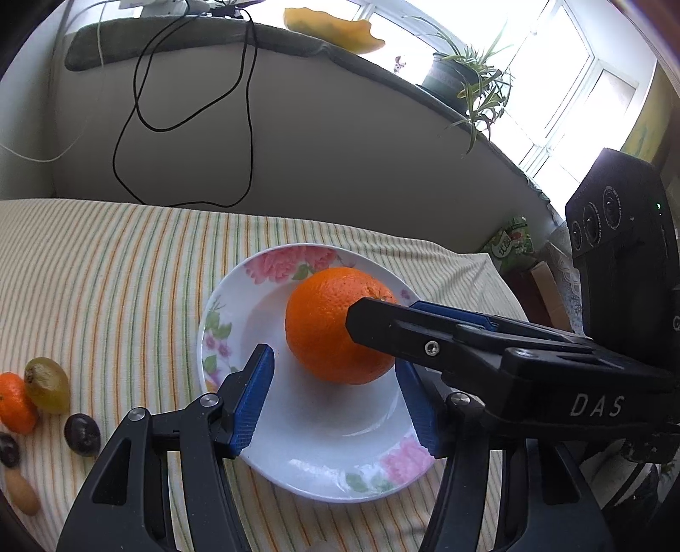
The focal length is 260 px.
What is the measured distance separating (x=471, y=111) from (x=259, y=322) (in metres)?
0.436

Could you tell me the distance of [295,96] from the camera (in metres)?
0.320

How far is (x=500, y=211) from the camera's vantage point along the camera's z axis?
2.166 feet

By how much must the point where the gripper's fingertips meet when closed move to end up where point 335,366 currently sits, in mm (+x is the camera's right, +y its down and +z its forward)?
(0, 8, 2)

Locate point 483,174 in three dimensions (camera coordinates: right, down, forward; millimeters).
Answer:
(370, -272, 534)

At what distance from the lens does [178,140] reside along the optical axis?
31.3cm

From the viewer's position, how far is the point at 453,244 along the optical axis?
0.736 m

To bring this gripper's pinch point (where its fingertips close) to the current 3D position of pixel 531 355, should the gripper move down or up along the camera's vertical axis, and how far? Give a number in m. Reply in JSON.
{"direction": "up", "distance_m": 0.018}

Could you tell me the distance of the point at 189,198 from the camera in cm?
40.2

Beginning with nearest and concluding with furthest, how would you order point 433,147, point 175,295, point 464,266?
point 175,295 < point 464,266 < point 433,147

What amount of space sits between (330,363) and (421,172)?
0.495 m

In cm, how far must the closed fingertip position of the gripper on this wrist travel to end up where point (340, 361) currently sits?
0.6

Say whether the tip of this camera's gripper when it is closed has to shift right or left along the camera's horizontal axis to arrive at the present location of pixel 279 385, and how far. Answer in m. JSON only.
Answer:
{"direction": "left", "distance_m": 0.034}

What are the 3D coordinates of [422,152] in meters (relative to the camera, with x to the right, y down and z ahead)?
(0.175, -0.262, 0.457)

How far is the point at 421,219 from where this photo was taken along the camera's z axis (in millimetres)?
619

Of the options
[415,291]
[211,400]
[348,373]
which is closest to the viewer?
[211,400]

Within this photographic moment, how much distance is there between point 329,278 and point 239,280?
5.7 centimetres

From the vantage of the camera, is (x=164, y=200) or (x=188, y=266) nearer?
(x=188, y=266)

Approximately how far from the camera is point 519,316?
1.123ft

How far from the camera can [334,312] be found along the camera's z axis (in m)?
0.133

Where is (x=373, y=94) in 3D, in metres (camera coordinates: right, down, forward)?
(0.063, -0.310, 0.343)

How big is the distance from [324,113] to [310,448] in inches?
17.04

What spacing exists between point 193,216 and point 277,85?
251mm

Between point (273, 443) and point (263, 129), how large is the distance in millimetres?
414

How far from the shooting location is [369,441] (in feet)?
0.462

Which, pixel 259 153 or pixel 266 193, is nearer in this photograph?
pixel 259 153
